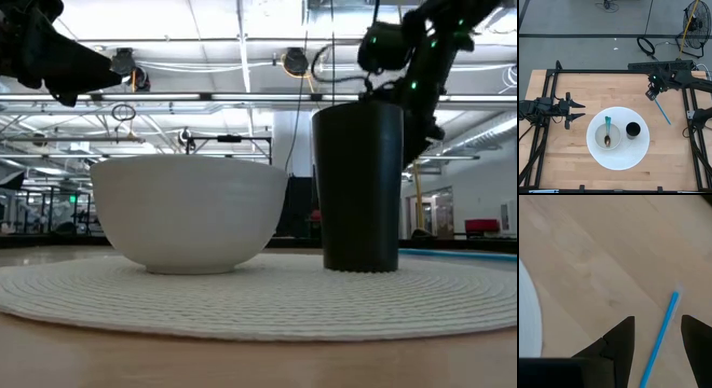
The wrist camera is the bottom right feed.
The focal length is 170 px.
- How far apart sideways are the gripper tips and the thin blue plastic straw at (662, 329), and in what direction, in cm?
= right: 1.8
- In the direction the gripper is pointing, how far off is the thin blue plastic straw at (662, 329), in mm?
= 98
